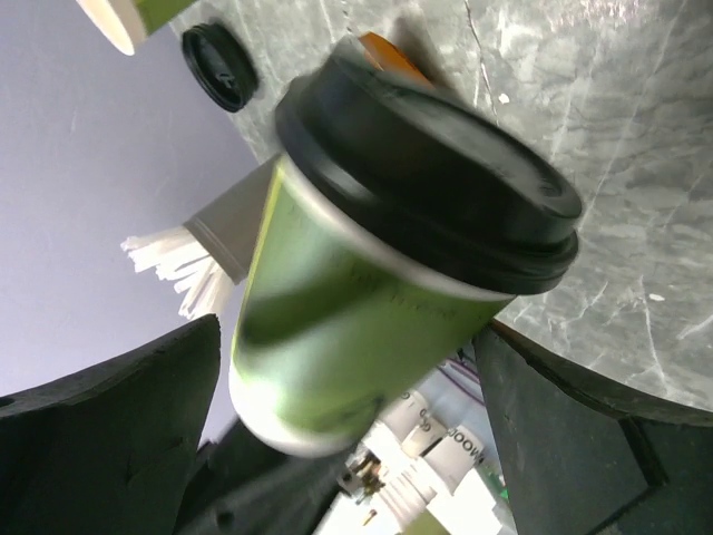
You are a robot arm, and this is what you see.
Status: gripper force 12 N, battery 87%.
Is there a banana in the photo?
No, there is no banana in view.

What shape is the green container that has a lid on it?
It is a tapered cylinder, wider at the lid end than at the base.

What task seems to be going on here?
The gripper seems to be picking up or moving a paper cup with a lid.

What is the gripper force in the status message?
The gripper force is 12 N.

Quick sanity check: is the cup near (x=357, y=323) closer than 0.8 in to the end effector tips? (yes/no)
No.

